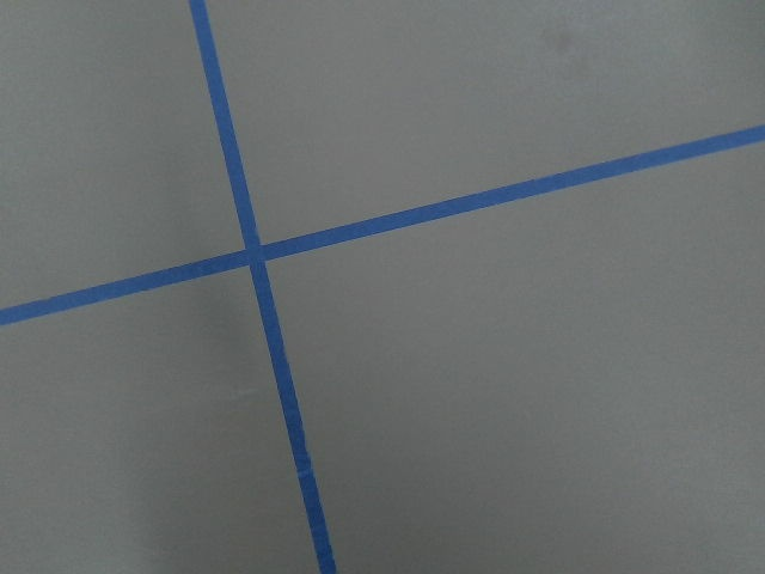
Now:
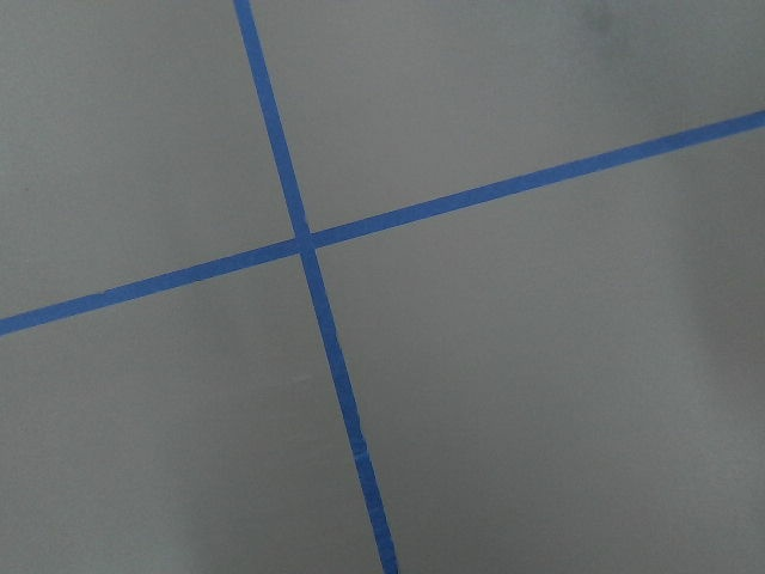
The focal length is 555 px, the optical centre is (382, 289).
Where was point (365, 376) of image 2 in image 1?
[311, 391]
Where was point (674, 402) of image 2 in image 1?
[622, 426]
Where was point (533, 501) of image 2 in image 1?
[477, 523]
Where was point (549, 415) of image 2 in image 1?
[496, 436]
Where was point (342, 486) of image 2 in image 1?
[285, 502]
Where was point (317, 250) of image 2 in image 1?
[267, 262]
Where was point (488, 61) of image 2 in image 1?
[445, 77]
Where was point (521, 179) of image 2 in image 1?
[475, 197]
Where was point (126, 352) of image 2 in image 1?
[70, 360]
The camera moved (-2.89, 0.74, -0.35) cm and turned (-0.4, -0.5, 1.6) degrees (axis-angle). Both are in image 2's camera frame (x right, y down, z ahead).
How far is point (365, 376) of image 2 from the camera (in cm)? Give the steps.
Match in image 1: (311, 391)
Lens distortion: small
Without the rotation = (311, 391) rotated by (0.4, 0.5, -1.6) degrees = (319, 389)
Parallax in x = 319 − 365 = -46 px
Pixels from centre = 319 − 382 = -63 px
Depth = (focal length × move right − pixels from centre × move ahead) ÷ parallax = (555 × (-2.89) − (-63) × (-0.35)) ÷ (-46) = (-1603.95 − 22.05) ÷ (-46) = -1626 ÷ (-46) = 35.3 cm
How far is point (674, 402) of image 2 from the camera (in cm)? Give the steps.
Match in image 1: (622, 426)
Lens distortion: small
Without the rotation = (622, 426) rotated by (0.4, 0.5, -1.6) degrees = (631, 416)
Parallax in x = 631 − 674 = -43 px
Pixels from centre = 631 − 382 = 249 px
Depth = (focal length × move right − pixels from centre × move ahead) ÷ parallax = (555 × (-2.89) − 249 × (-0.35)) ÷ (-43) = (-1603.95 − (-87.15)) ÷ (-43) = -1516.8 ÷ (-43) = 35.3 cm
